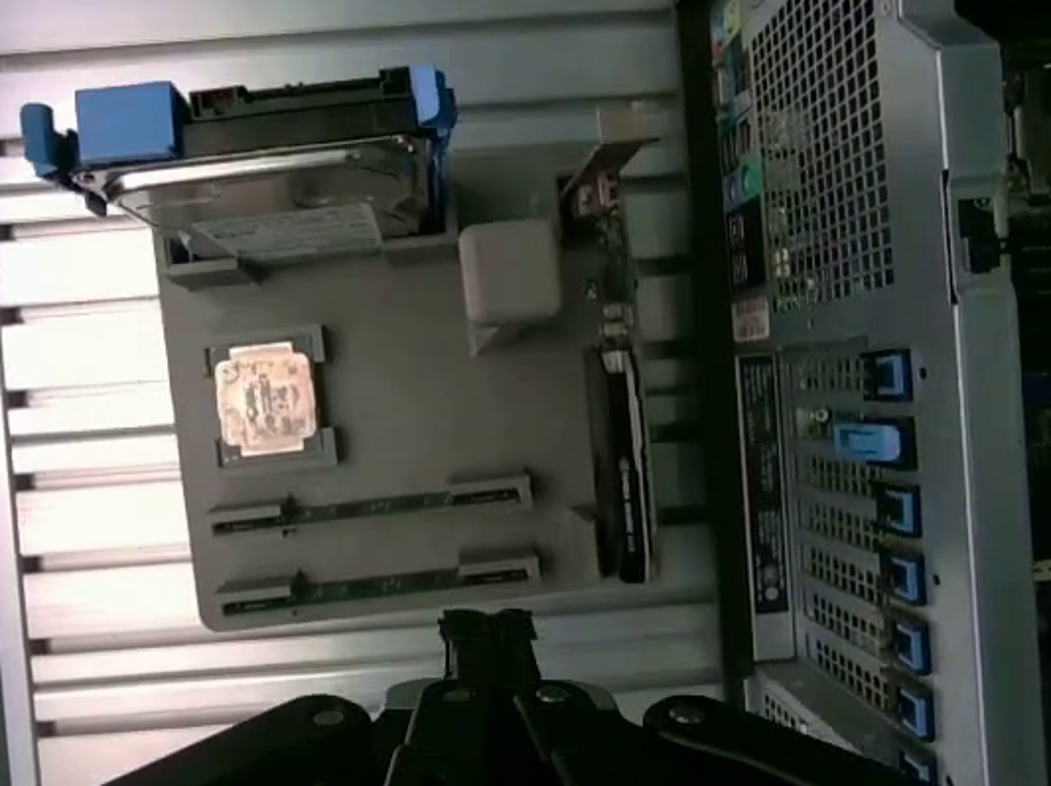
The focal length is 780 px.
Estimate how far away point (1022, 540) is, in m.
0.20
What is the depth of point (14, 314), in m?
0.37
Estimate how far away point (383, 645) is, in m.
0.37
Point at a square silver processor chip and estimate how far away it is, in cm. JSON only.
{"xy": [267, 404], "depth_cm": 34.5}
